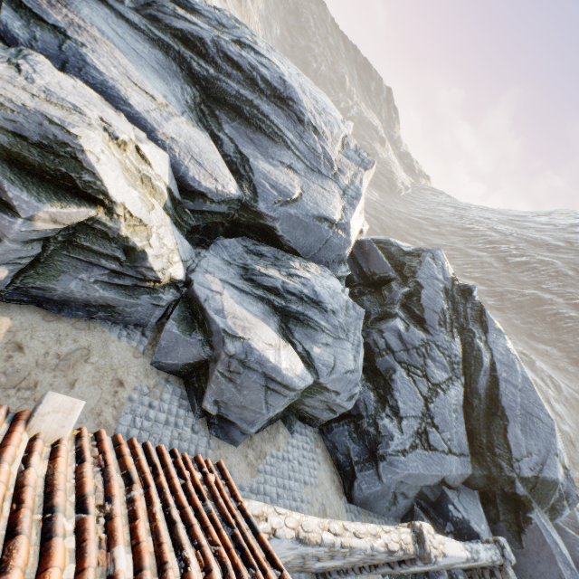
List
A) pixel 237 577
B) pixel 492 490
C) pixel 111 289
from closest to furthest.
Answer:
pixel 237 577 → pixel 111 289 → pixel 492 490

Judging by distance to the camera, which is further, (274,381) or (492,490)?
(492,490)

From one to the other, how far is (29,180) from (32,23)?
229 inches

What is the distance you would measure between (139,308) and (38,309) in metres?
1.98

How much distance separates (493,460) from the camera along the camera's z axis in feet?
39.3

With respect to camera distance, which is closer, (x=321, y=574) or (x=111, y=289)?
(x=111, y=289)

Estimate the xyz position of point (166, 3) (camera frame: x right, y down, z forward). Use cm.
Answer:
(-529, -1226, 1239)

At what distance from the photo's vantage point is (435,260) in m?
15.7

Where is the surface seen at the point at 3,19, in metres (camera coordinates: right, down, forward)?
(-6.74, -6.35, 6.81)

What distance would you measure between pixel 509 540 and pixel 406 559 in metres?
8.44

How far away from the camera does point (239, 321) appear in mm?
7863

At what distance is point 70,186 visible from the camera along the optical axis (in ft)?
17.8

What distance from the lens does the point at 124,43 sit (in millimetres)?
9750

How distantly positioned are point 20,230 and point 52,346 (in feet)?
8.63

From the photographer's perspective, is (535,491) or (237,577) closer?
(237,577)

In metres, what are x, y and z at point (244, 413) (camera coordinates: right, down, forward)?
(-1.20, 3.32, 7.73)

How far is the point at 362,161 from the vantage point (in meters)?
15.8

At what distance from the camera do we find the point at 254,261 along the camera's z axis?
33.9 feet

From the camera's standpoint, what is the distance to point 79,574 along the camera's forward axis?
1.77m

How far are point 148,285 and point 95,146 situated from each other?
10.6 feet

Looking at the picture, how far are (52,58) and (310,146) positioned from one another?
30.0 feet

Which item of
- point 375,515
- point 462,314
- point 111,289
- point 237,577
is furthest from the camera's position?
point 462,314

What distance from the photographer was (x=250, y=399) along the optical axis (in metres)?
7.61
